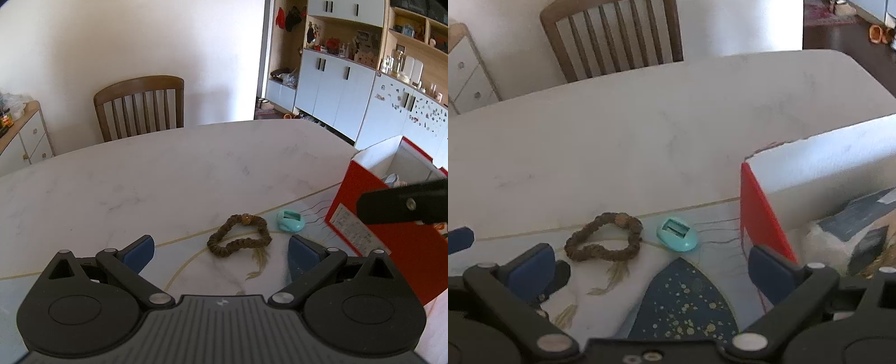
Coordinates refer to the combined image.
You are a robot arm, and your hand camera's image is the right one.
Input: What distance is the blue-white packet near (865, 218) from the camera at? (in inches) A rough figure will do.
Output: approx. 9 inches
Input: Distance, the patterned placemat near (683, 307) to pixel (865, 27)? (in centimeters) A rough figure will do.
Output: approx. 272 centimeters
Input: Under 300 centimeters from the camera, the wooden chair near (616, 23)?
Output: yep
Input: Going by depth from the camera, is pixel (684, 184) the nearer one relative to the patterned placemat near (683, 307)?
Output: nope
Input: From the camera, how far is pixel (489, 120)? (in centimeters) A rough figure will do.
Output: approx. 50 centimeters
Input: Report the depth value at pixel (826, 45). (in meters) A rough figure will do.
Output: approx. 1.94 meters
